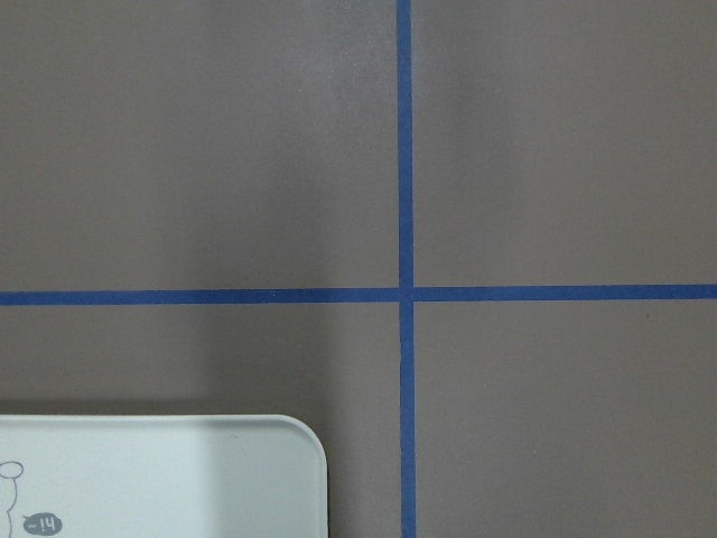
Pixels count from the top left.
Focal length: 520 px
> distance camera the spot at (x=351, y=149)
Roughly 36.7cm
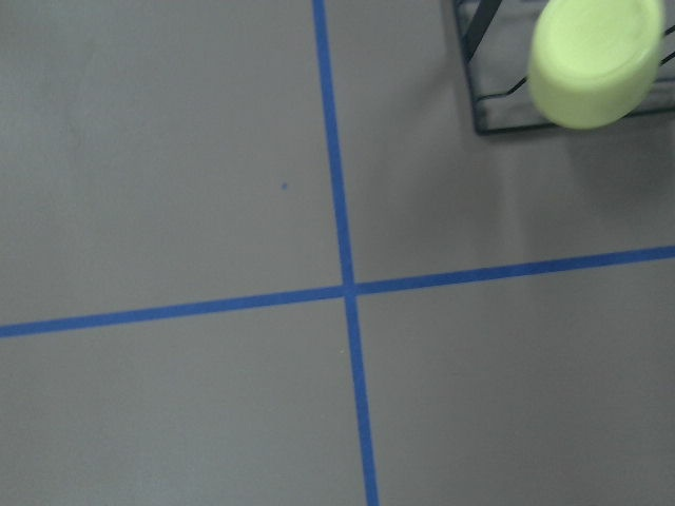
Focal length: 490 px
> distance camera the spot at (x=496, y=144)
Roughly 40.2cm
